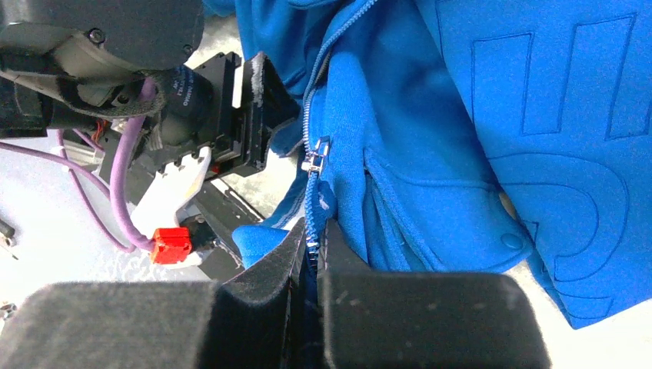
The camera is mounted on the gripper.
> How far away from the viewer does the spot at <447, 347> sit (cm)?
2.9 cm
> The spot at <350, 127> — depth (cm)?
16.5 cm
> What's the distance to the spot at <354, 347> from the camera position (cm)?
2.9 cm
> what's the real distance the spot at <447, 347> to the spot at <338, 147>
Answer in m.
0.134 m
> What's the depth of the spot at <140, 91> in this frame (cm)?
19.3 cm
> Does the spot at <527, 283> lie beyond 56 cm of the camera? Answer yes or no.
No
